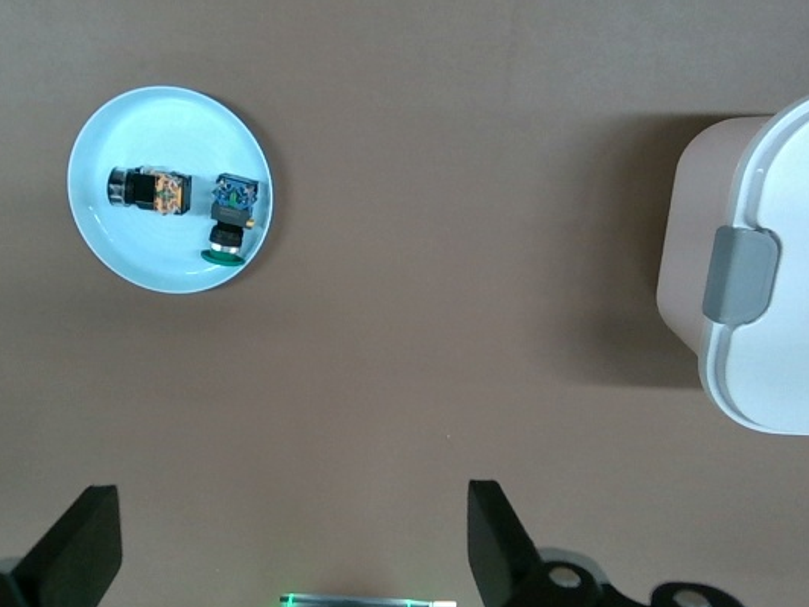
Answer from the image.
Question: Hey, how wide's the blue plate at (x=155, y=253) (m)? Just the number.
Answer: 0.184

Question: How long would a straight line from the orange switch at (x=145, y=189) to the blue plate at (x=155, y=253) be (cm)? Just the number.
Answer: 7.0

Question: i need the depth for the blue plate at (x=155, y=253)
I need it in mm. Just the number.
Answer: 550

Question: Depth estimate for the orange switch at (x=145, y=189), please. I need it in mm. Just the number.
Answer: 506

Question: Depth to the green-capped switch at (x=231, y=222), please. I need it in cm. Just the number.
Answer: 51.3

